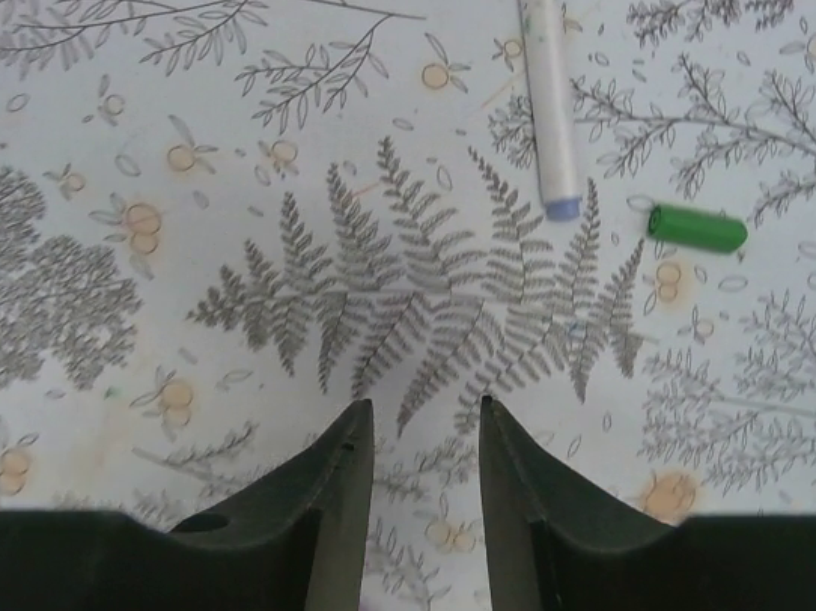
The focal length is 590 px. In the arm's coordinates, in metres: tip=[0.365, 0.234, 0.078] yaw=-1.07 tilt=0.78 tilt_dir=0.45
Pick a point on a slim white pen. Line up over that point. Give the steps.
Slim white pen: at (544, 36)
Spot straight below the gripper: (421, 376)
Offset right in the picture ≈ 0.040 m
Offset up in the picture ≈ 0.113 m
Picture right, in the arm's axes = (cos(yaw), sin(yaw)) = (cos(-1.07), sin(-1.07)) = (0.480, -0.877)
Picture up, in the arm's axes = (-sin(yaw), cos(yaw)) = (0.877, 0.480)
Move = offset right · picture right + offset up · picture up = 0.040 · (0.480, -0.877) + 0.113 · (0.877, 0.480) = (0.118, 0.019) m
New position = tip + move = (0.365, 0.234) + (0.118, 0.019) = (0.483, 0.253) m
Length of the move = √(0.118² + 0.019²) = 0.120 m
Lined up before moving (within 0.02 m)? 0.120 ≥ 0.02, so no
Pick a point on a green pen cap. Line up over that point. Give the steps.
Green pen cap: at (688, 226)
Spot straight below the gripper: (421, 376)
Offset right in the picture ≈ 0.090 m
Offset up in the picture ≈ 0.052 m
Picture right, in the arm's axes = (cos(yaw), sin(yaw)) = (cos(-1.07), sin(-1.07)) = (0.480, -0.877)
Picture up, in the arm's axes = (-sin(yaw), cos(yaw)) = (0.877, 0.480)
Move = offset right · picture right + offset up · picture up = 0.090 · (0.480, -0.877) + 0.052 · (0.877, 0.480) = (0.089, -0.054) m
New position = tip + move = (0.365, 0.234) + (0.089, -0.054) = (0.454, 0.180) m
Length of the move = √(0.089² + (-0.054)²) = 0.104 m
Lined up before moving (within 0.02 m)? 0.104 ≥ 0.02, so no
